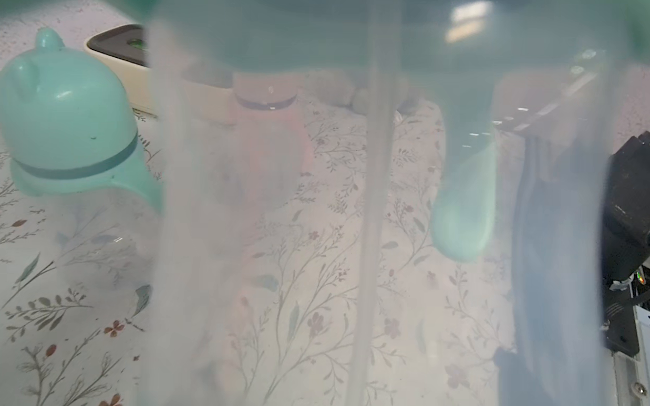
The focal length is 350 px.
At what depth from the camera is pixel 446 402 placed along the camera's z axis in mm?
296

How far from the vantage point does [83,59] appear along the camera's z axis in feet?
0.708

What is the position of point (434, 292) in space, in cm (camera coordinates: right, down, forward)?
(10.7, 8.0, 34.2)

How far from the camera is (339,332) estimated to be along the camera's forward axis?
1.053ft

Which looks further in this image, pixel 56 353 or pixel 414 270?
pixel 414 270

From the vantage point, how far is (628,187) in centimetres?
29.5

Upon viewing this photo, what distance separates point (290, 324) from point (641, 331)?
35.9 centimetres

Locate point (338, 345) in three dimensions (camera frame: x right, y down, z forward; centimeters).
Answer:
(1.4, 11.2, 31.4)

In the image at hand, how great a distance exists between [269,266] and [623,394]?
339 millimetres

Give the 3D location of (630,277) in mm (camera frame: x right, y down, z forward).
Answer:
(329, 76, 350)

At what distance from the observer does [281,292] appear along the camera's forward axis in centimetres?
34.2

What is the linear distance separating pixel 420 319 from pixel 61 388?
10.68 inches

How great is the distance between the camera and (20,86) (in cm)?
20.4

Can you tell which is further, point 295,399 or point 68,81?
point 295,399

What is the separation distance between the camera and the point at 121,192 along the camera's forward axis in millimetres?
246

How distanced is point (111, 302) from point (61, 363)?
4.8 centimetres

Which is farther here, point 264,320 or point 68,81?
point 264,320

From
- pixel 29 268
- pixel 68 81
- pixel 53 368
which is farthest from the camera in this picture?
pixel 29 268

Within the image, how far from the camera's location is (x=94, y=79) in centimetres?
21.5

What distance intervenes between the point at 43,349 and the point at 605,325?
49.0cm

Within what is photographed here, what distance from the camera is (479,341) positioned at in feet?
1.048

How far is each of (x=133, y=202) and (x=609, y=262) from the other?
0.449m

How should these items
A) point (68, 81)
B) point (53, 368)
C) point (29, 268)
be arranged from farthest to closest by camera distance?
1. point (29, 268)
2. point (53, 368)
3. point (68, 81)
